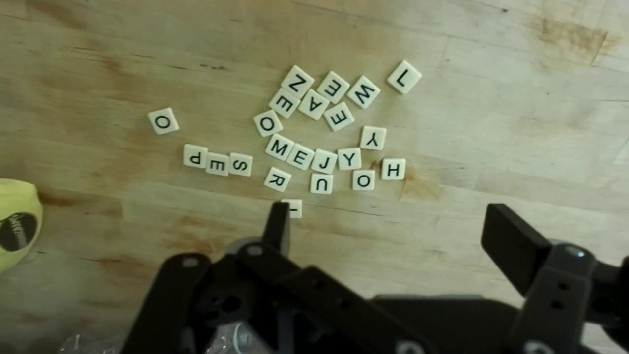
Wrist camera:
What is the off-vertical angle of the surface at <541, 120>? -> ~90°
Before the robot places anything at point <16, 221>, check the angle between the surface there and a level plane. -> ~67°
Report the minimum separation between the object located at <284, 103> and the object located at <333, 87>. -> ~1.6 cm
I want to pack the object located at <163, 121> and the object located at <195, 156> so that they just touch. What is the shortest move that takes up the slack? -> ~1.4 cm
